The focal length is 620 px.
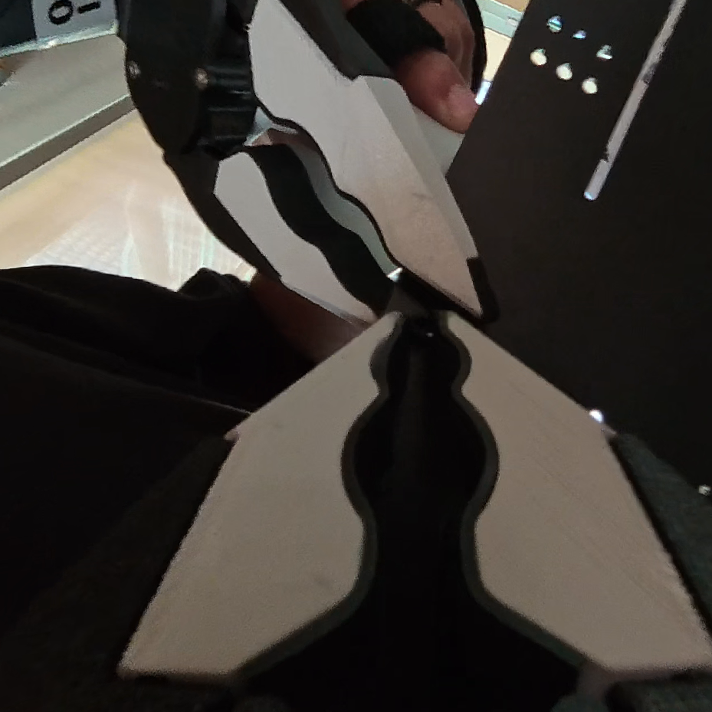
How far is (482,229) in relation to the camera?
0.532ft

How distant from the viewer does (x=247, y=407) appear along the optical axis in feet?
1.231

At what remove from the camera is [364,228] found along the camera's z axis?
200 millimetres

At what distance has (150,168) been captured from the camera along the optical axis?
303.4 cm

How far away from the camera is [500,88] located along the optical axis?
16.3cm

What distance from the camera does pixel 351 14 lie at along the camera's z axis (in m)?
0.178

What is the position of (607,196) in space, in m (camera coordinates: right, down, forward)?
(0.069, -0.043, 0.162)

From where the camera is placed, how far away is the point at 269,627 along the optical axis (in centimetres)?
6.8

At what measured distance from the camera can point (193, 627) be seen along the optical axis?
0.226ft

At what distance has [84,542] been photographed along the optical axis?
9.91 inches
